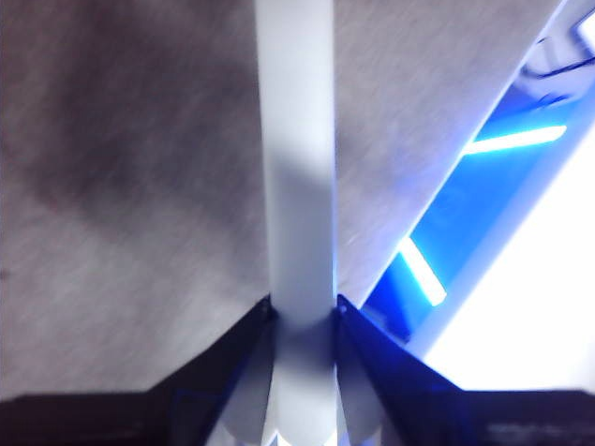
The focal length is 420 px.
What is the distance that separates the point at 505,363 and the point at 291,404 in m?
0.140

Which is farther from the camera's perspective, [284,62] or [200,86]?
[200,86]

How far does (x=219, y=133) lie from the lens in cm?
18.7

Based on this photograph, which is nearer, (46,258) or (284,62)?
(284,62)

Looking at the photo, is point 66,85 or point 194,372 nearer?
point 194,372

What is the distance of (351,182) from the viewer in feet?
0.625

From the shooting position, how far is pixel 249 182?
0.191 metres

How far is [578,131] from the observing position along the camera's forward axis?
0.190 meters

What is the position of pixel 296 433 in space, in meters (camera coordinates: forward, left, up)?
(0.117, 0.000, -0.058)

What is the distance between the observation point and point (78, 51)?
18.2cm

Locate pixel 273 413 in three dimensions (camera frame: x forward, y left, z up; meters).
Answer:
(0.160, 0.009, -0.071)

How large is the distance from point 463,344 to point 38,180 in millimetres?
211

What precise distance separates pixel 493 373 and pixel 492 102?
0.130 meters

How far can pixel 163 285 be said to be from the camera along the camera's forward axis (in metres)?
0.200

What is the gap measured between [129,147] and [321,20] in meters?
0.119

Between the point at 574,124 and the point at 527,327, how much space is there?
0.098m

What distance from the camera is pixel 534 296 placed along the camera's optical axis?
201 mm

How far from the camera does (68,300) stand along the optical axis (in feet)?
0.664

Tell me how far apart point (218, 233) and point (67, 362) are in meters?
0.098

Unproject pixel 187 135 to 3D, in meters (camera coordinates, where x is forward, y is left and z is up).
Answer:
(0.188, 0.048, 0.038)

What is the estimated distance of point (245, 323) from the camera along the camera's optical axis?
4.30 inches
